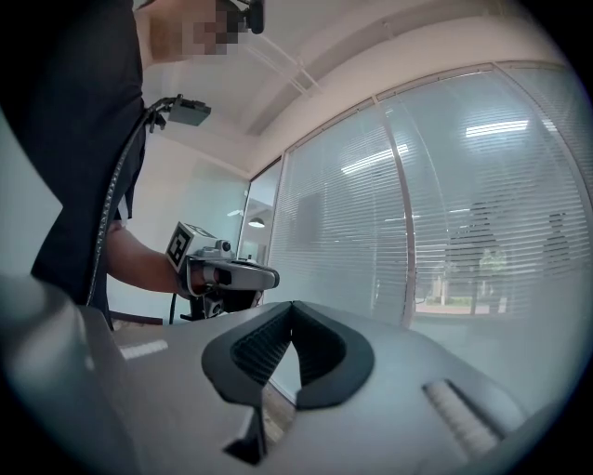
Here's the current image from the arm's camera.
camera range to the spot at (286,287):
1.04 m.
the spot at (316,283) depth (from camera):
0.87 m.
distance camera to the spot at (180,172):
1.51 m.
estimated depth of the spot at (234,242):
1.93 m.
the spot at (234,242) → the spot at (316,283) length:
1.49 m.
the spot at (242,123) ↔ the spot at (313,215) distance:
2.60 m.
